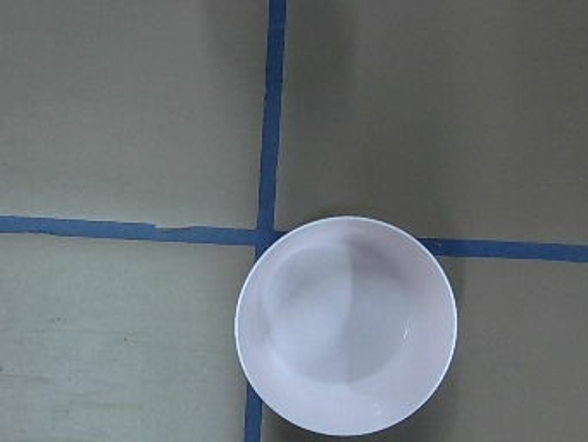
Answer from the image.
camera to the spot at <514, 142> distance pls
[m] ~0.470 meters
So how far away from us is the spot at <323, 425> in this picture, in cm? ~43.4 centimeters
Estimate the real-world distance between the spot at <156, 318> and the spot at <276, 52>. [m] ~0.168 meters
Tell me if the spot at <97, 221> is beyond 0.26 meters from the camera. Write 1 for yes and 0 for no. 1
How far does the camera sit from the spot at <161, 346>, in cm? ~46.5 centimeters
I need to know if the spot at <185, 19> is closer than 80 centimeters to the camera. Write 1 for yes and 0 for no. 1
